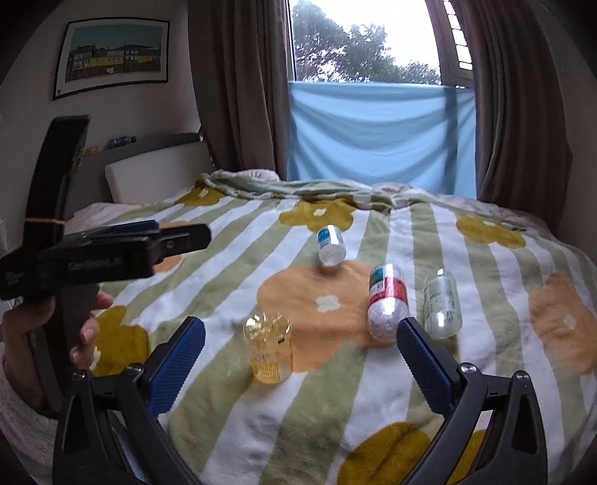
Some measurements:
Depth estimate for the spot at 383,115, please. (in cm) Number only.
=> 98.7
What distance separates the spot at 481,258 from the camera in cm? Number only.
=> 42.2
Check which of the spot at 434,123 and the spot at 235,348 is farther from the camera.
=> spot at 434,123
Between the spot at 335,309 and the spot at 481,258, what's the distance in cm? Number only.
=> 38.6
